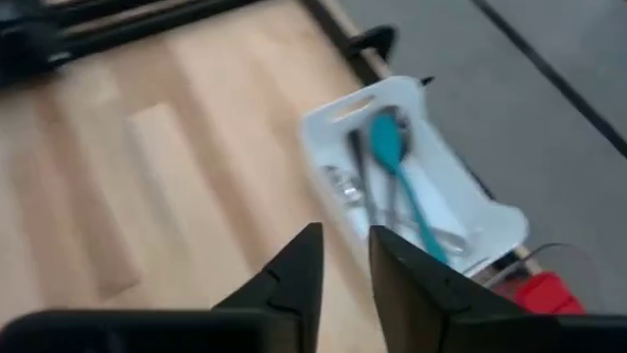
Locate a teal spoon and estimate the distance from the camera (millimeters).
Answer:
[397,167], 396 millimeters

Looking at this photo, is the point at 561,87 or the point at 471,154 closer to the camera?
the point at 471,154

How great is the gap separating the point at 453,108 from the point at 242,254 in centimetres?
148.5

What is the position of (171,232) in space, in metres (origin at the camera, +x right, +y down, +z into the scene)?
(-0.144, 0.057, 0.361)

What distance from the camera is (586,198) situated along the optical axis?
4.826ft

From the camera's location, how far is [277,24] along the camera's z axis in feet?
1.63

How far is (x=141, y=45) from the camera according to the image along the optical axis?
0.46 metres

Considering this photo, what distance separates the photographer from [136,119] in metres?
0.41

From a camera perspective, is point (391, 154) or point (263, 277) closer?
point (263, 277)

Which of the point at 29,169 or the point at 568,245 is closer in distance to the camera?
the point at 29,169

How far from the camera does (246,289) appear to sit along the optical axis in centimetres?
6.6

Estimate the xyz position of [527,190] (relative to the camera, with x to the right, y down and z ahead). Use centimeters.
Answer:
(88.5, 5.9, 146.1)

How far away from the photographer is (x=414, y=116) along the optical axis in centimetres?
39.0

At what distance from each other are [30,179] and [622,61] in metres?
2.48

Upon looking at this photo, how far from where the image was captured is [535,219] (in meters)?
1.41

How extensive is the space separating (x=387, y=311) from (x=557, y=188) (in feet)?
5.63

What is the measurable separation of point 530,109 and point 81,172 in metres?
1.81

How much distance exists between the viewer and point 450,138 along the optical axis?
153.8 cm
